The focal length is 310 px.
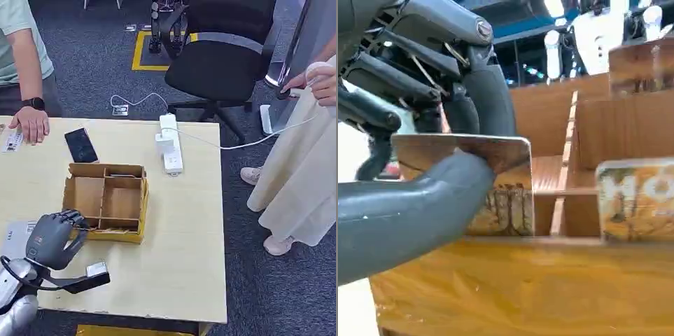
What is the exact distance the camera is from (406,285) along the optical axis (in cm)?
14.4

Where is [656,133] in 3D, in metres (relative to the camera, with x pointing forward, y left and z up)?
(0.220, -0.101, 0.024)

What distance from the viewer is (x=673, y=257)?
0.361 ft

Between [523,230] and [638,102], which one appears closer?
[523,230]

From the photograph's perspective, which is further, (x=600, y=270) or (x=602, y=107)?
(x=602, y=107)

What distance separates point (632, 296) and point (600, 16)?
190.8 centimetres

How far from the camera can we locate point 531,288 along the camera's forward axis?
127 mm

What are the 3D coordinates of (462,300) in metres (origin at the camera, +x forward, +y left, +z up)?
(0.137, 0.020, -0.061)

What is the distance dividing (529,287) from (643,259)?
0.04 meters

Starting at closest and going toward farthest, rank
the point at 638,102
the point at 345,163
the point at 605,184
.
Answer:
the point at 605,184 → the point at 638,102 → the point at 345,163

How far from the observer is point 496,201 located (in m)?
0.12

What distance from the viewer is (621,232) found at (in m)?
0.12

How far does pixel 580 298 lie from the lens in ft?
0.40

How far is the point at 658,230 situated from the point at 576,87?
0.16 metres

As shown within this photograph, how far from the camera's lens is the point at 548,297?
126 mm

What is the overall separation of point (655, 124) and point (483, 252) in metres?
0.16

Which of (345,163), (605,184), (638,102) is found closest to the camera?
(605,184)

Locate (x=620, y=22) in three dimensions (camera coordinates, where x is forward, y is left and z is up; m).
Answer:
(1.718, -0.613, 0.787)

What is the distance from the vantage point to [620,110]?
221 millimetres

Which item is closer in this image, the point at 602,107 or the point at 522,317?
the point at 522,317

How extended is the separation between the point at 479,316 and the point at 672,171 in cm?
9.9

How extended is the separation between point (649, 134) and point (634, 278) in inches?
5.28

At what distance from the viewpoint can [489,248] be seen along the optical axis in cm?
12.9
